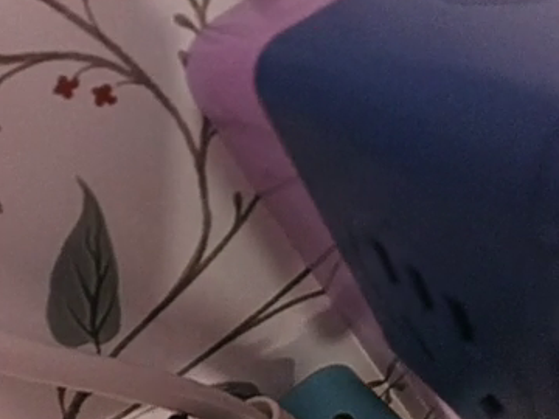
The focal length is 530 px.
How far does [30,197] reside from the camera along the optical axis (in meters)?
0.082

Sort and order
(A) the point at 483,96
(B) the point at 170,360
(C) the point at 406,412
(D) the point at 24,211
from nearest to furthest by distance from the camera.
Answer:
(A) the point at 483,96, (D) the point at 24,211, (B) the point at 170,360, (C) the point at 406,412

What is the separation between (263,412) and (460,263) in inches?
3.37

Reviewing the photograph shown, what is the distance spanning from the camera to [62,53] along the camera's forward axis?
0.254ft

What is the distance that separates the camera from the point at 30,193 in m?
0.082

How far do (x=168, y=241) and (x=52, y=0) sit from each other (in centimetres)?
4.7

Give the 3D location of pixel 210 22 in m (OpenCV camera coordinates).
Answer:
(-0.012, -0.032, 0.087)

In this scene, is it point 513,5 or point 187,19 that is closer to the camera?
point 513,5

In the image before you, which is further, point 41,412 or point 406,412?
point 406,412

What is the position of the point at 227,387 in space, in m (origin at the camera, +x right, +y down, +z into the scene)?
(-0.011, 0.039, 0.113)

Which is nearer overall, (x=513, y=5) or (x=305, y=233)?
(x=513, y=5)

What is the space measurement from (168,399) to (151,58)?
0.225 ft

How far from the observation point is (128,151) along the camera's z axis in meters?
0.087

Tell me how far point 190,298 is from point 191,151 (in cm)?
2.9

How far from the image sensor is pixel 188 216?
3.79 inches

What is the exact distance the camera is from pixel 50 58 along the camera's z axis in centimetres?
7.7

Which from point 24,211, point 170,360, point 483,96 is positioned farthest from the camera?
point 170,360

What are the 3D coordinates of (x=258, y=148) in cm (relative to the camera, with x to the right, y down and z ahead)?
(-0.3, -1.0, 8.6)

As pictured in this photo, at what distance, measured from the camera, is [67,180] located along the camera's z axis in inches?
3.31

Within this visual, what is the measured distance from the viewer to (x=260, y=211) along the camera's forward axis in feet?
0.337

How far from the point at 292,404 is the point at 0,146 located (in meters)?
0.085

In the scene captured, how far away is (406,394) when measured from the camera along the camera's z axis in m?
0.143

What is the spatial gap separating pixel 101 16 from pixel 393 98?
59mm
